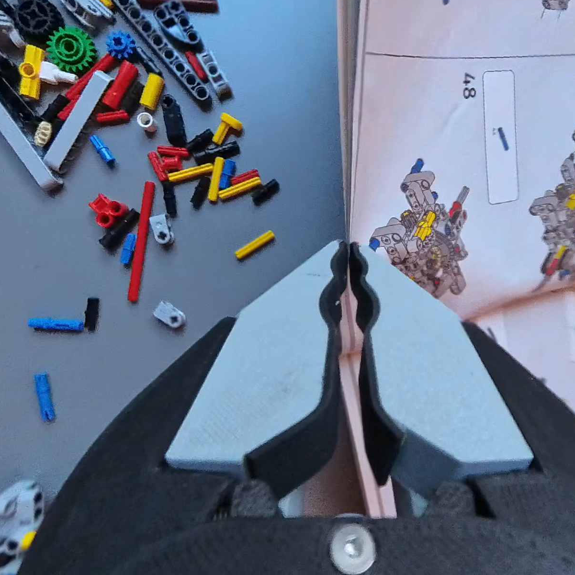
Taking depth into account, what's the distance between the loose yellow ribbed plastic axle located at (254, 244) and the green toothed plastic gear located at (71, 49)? 131 millimeters.
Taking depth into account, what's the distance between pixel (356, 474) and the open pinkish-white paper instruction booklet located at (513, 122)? 206 millimeters.
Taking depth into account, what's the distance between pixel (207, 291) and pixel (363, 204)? 107 millimeters.
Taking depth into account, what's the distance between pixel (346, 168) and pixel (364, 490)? 180 millimeters.
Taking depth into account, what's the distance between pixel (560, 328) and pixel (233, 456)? 222 millimeters.
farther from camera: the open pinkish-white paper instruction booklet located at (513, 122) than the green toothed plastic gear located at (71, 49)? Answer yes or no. No.
